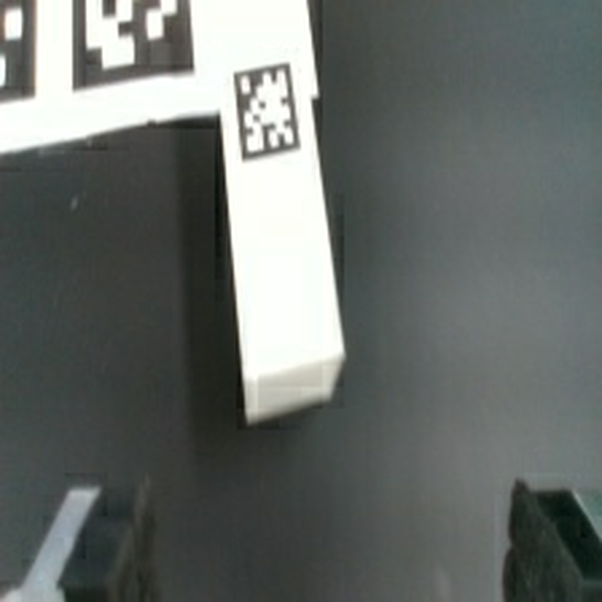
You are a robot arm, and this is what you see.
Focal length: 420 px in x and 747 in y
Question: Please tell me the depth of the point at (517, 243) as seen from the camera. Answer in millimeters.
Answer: 175 mm.

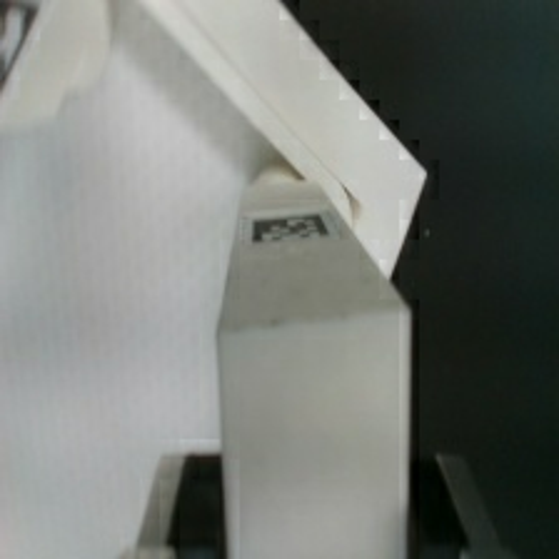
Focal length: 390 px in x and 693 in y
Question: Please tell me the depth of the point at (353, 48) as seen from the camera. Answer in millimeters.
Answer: 184 mm.

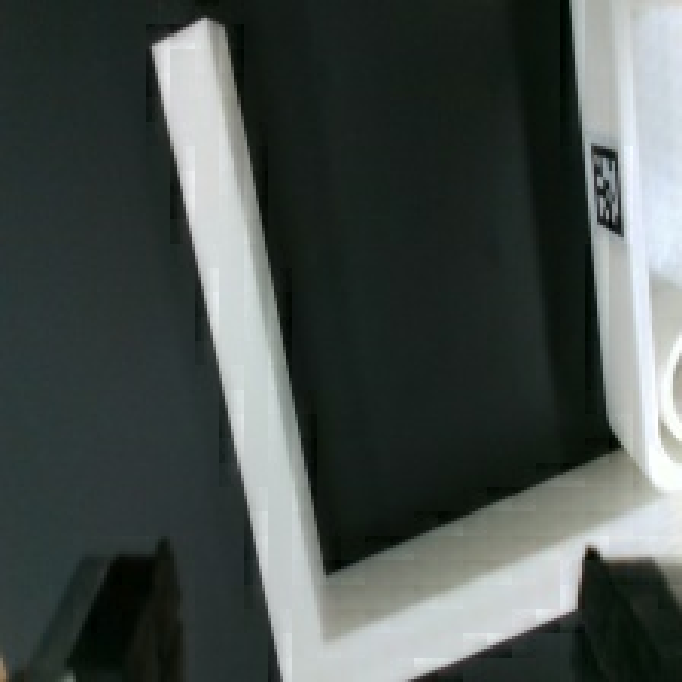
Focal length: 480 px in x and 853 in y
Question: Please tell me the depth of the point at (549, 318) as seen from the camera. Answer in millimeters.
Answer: 220 mm.

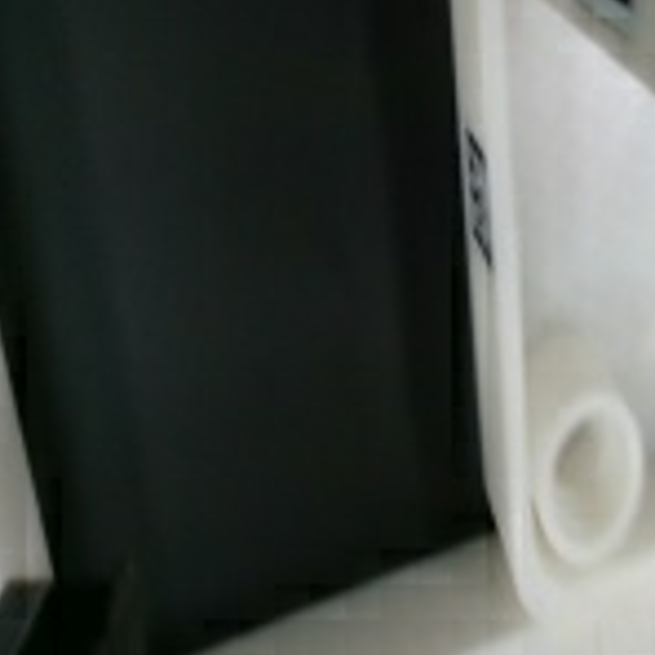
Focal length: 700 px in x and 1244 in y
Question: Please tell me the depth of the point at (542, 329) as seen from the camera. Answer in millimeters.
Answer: 224 mm.

